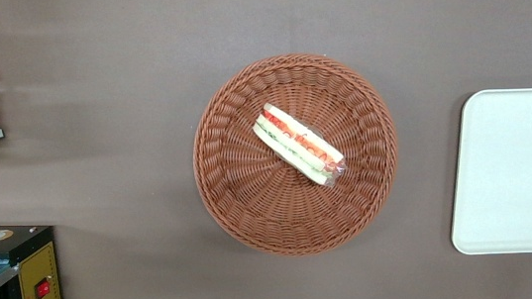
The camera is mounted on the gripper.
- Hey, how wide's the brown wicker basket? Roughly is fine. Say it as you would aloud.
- Twenty-nine centimetres.
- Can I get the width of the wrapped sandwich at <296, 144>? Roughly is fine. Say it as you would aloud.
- Five centimetres.
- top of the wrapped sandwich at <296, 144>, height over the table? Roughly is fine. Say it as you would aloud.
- Thirteen centimetres.
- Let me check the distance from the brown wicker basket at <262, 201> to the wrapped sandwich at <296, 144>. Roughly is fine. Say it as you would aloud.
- Fourteen centimetres.
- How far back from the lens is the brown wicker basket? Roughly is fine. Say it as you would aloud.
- Sixty-one centimetres.
